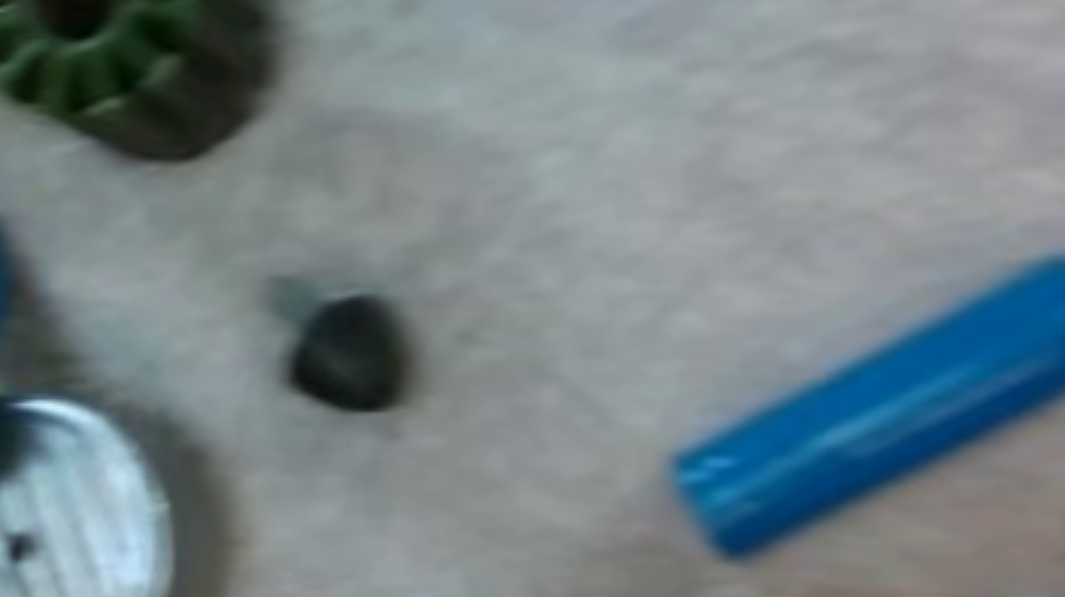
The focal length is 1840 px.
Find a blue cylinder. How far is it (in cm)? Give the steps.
Location: (1036, 337)
Edges: (875, 356), (929, 458)
Apparent size = √((929 − 875)² + (458 − 356)²) = 115 px
Real size ≈ 1.6 cm
Distance = focal length × real size / apparent size = 1840 × 1.6 / 115 = 25.6 cm
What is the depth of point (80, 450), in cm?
28.1
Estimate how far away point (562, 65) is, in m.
0.290
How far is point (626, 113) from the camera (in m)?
0.286
